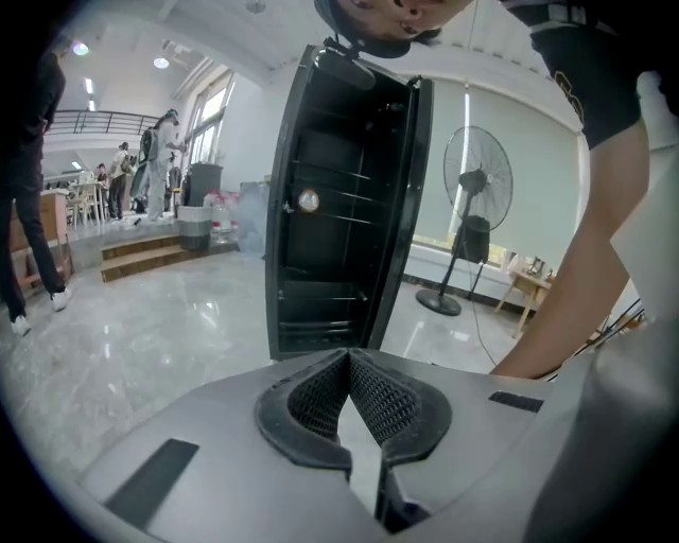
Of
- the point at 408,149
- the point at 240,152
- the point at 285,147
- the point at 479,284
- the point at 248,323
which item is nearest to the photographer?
the point at 285,147

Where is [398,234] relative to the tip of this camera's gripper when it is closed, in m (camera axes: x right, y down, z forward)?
(0.146, -0.153, 0.331)

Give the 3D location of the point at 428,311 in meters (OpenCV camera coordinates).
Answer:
(0.564, 0.281, 0.995)

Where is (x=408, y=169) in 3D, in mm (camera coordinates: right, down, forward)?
(180, -281, 389)

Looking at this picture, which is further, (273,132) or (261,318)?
(273,132)

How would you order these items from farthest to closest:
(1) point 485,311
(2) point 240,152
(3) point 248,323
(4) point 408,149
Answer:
1. (2) point 240,152
2. (1) point 485,311
3. (3) point 248,323
4. (4) point 408,149

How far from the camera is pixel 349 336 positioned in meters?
0.650

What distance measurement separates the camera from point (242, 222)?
1.520 m

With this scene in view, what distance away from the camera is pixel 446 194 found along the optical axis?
58.26 inches

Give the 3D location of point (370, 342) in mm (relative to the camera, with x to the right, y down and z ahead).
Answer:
(100, 274, 573)

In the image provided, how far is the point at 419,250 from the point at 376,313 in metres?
1.268

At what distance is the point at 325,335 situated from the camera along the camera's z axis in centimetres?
61.6

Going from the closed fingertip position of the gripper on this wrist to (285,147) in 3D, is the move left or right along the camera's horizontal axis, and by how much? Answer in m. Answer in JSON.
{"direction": "left", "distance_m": 0.141}

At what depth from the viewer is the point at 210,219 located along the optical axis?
1.425 metres

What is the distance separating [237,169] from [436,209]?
108.02 inches

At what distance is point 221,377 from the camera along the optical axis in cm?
38.9

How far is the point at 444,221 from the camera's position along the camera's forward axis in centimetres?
157.8

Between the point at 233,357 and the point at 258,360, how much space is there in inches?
3.68

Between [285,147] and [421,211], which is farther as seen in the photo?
[421,211]

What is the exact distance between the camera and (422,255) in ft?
5.135

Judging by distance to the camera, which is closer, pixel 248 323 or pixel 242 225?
pixel 248 323

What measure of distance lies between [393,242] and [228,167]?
286.9cm

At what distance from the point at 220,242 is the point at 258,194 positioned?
0.741 metres

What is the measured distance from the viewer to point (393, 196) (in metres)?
0.436

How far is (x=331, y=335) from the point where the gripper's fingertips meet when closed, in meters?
0.565

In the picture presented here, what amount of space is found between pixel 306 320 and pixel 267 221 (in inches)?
16.31

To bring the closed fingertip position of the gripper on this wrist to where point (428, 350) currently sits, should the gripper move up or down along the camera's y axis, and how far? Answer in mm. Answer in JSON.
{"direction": "down", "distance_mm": 319}
